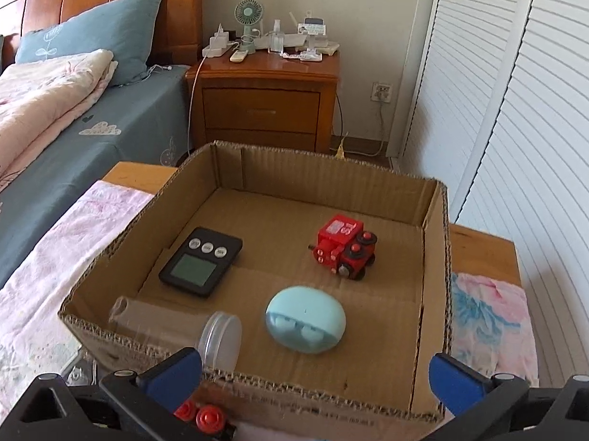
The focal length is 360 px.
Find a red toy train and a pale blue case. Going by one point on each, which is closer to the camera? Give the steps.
Red toy train: pixel (346, 247), depth ≈ 30.4 cm
Pale blue case: pixel (305, 319), depth ≈ 25.4 cm
Depths: 25.4 < 30.4
Closer to the camera: pale blue case
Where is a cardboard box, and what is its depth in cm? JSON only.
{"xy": [324, 402], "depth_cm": 17.2}
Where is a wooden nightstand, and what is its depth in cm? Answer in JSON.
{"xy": [267, 98], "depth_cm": 99.9}
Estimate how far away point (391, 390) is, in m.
0.245
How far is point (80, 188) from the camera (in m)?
0.590
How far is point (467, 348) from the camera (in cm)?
28.6
